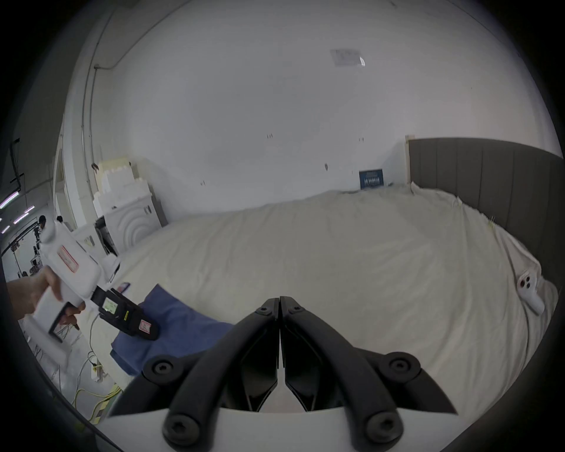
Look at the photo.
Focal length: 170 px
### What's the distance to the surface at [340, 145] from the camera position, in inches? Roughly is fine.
39

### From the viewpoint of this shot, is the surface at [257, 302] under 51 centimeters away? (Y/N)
Y

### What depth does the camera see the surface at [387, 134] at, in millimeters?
883

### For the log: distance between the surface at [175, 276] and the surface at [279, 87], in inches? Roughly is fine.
49

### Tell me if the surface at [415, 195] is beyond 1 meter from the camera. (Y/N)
N

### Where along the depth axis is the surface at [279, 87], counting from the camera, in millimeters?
881

